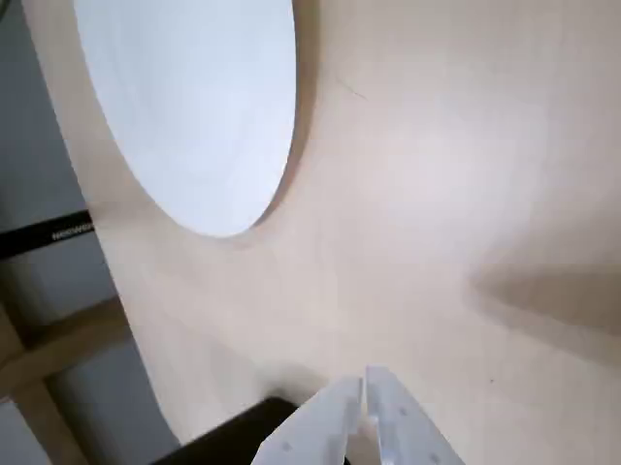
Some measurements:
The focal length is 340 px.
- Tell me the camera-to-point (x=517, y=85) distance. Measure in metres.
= 0.084
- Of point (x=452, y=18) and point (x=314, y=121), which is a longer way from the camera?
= point (x=314, y=121)
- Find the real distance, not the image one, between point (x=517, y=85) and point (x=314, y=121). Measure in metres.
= 0.062
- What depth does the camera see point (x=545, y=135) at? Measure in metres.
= 0.085
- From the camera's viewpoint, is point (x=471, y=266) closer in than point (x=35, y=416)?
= Yes.
